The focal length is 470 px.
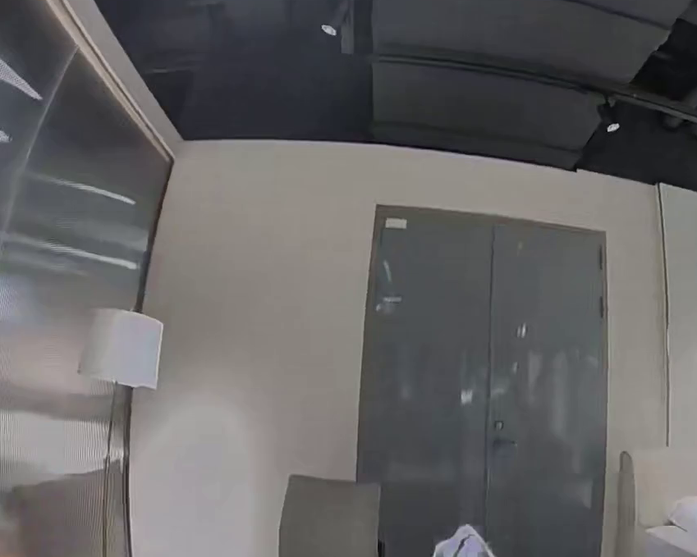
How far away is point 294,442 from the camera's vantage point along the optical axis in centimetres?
242.5

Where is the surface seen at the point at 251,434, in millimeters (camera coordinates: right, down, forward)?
(-557, 815, 2451)

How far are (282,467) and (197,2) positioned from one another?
10.140ft

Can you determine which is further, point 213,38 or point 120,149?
point 213,38

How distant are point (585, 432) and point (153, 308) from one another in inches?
104.69

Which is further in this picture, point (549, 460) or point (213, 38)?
point (213, 38)

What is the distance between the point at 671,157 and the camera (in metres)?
2.82

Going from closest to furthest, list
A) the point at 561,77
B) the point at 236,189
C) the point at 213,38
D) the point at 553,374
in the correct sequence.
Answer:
1. the point at 561,77
2. the point at 553,374
3. the point at 236,189
4. the point at 213,38

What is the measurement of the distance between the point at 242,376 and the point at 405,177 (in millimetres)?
1507

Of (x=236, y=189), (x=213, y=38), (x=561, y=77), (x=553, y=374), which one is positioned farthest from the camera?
(x=213, y=38)

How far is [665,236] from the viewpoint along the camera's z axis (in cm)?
260.0

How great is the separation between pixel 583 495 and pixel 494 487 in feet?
1.79

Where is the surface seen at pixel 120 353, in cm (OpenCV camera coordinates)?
(-98.0, 26.7, 185.7)

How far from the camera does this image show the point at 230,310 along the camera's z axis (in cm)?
268.1

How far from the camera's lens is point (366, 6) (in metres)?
1.92

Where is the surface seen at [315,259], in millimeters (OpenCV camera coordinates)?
(-192, -111, 2736)

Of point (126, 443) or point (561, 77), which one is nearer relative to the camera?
point (561, 77)

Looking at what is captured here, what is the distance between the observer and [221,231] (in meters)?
2.85

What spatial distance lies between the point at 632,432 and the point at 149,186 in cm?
330.4

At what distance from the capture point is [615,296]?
252.4cm

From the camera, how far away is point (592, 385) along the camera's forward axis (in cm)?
238.0

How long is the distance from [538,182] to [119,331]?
2.48 metres

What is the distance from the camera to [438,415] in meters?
2.42
